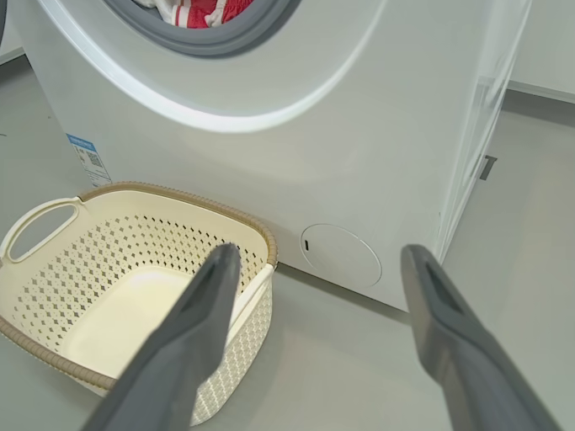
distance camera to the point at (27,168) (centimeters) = 88
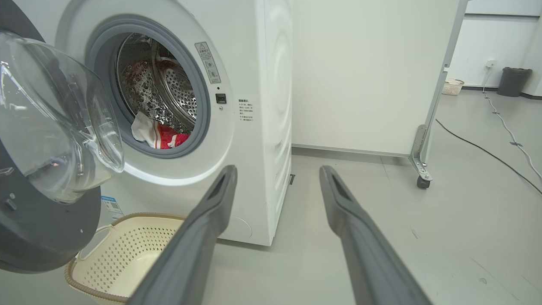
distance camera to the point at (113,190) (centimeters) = 65
